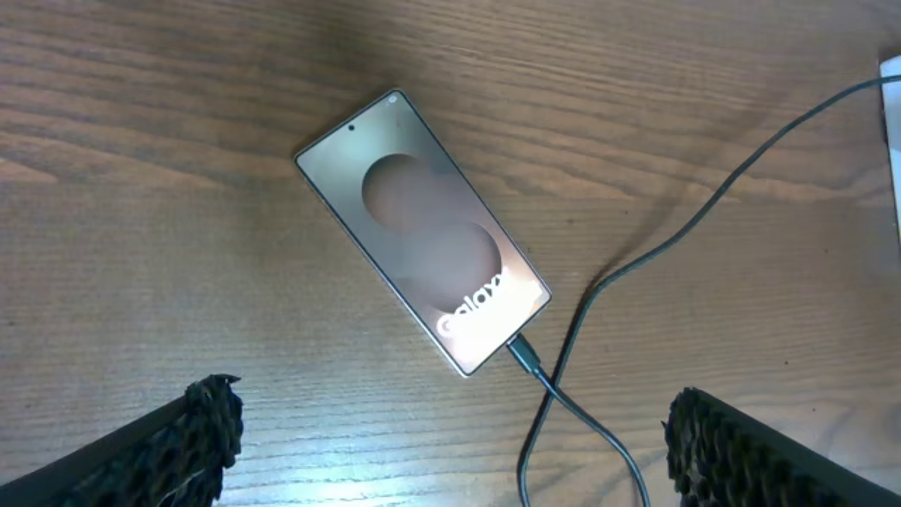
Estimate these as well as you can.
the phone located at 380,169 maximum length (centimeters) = 16.2
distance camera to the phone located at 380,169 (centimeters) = 26.5
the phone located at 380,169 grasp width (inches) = 3.0
